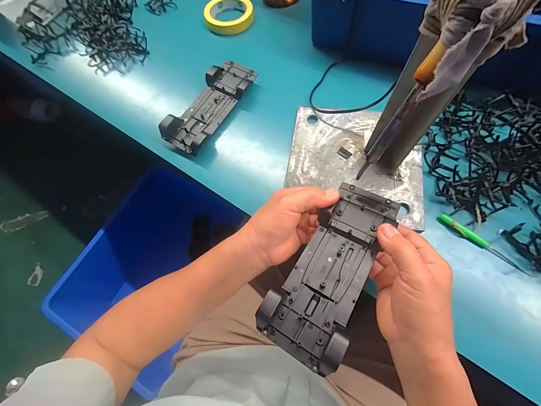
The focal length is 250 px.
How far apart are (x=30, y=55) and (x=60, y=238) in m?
1.051

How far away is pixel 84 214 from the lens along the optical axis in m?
1.243

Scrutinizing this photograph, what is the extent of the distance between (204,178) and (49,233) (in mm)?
1295

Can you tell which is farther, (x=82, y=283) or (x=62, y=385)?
(x=82, y=283)

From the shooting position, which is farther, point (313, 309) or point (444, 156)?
point (444, 156)

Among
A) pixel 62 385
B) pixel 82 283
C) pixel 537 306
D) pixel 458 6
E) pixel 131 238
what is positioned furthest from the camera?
pixel 131 238

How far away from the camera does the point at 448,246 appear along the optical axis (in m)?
0.332

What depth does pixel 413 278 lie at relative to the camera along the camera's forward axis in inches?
8.71

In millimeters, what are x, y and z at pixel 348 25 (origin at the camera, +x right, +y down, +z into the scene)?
(130, -297, 419)

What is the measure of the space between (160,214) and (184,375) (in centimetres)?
68.0

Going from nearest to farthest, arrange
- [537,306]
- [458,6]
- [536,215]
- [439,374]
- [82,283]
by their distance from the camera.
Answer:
[458,6] → [439,374] → [537,306] → [536,215] → [82,283]

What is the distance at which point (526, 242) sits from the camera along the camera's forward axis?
1.044 feet

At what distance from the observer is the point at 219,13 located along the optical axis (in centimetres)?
54.0

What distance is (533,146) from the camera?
0.322 m

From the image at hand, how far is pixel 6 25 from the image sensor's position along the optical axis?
0.534m

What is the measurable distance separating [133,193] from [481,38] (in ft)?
3.095

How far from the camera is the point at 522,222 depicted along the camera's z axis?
32.8 centimetres

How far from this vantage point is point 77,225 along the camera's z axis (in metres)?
1.251

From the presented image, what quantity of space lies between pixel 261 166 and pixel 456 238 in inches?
11.43

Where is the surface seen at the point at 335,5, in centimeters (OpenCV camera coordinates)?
(10.3, -31.2, 39.6)

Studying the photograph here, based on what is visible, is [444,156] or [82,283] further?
[82,283]

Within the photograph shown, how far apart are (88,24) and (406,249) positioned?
718 millimetres

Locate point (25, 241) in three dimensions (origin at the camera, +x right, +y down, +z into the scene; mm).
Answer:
(-1160, 182, 1186)
